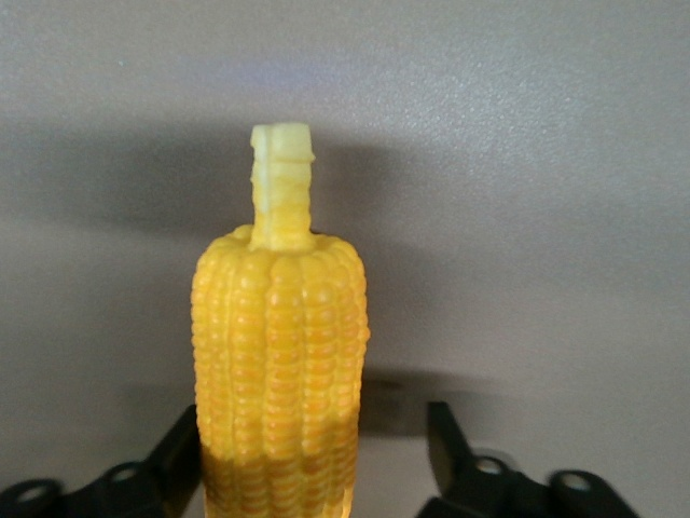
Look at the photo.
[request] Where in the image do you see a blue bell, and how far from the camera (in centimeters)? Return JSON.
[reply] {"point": null, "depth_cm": null}
